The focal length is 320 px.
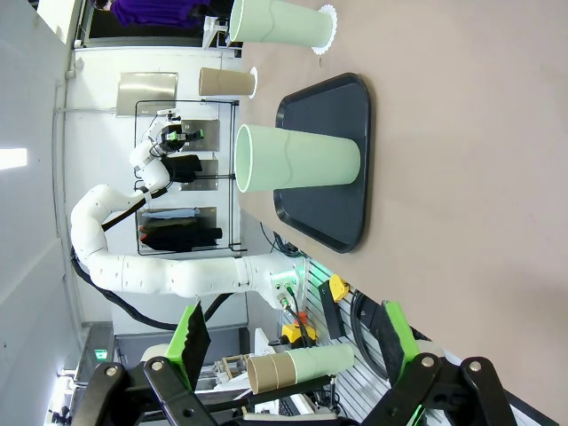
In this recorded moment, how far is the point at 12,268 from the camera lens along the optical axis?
7.009 feet

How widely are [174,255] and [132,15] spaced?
9.614 feet

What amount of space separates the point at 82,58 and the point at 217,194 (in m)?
2.711

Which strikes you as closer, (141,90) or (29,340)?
(29,340)

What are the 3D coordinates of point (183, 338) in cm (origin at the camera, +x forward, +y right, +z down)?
(11.3, -4.0, 4.5)

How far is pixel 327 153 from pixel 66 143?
425.6 cm

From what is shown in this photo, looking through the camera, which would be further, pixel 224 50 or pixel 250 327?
pixel 250 327

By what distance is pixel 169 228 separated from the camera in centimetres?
385.4

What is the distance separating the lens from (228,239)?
4.221m

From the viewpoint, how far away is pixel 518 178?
21.8cm

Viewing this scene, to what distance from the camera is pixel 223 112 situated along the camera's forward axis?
4.011m

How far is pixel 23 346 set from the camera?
2.110 m

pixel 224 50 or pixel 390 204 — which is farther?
pixel 224 50

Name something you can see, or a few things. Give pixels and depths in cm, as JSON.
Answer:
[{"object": "tan cup", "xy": [224, 82], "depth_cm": 84.3}, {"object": "black tray", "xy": [330, 99], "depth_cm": 49.2}, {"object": "coaster", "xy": [335, 25], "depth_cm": 45.8}, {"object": "table", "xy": [462, 177], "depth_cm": 27.7}]

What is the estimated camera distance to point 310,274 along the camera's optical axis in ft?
3.033

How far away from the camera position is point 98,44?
3.444 metres

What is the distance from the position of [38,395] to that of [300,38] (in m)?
3.660

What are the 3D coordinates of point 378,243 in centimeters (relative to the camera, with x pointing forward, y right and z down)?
(40.9, 11.8, 3.0)
